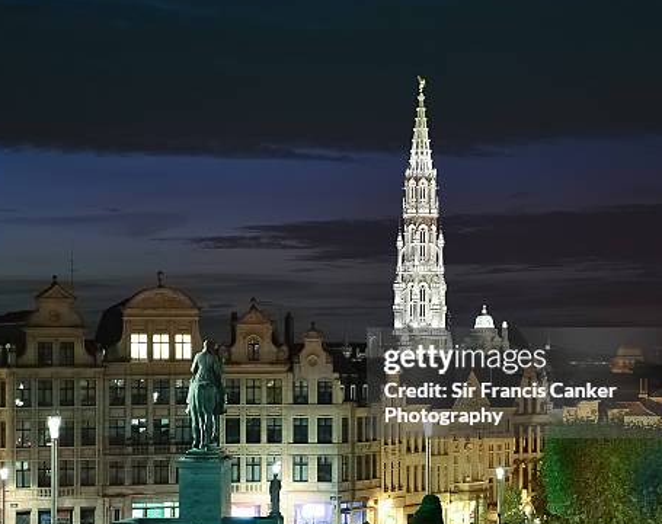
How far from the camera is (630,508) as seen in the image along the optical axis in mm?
41201

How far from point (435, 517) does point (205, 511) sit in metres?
12.5

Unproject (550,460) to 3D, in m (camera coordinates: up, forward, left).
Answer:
(-6.10, 70.14, -6.75)

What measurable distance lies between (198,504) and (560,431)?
13393mm

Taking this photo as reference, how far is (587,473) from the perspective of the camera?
65.6m

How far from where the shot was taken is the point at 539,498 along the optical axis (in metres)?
64.3

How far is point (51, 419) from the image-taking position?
69.0m

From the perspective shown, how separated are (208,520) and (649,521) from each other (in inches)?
1477

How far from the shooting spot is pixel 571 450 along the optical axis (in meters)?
68.2

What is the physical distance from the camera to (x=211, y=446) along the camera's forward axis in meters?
67.9

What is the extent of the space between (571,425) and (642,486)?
68.1 feet

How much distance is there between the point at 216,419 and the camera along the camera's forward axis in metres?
67.1

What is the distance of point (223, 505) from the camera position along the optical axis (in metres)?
67.6

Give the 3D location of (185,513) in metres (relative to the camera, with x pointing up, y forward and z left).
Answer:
(-7.30, 66.17, 4.23)

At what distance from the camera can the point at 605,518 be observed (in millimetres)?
36713

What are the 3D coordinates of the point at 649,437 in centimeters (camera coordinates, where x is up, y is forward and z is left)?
(-503, 6556, -914)

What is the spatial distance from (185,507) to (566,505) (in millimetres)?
11740

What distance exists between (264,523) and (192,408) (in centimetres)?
413
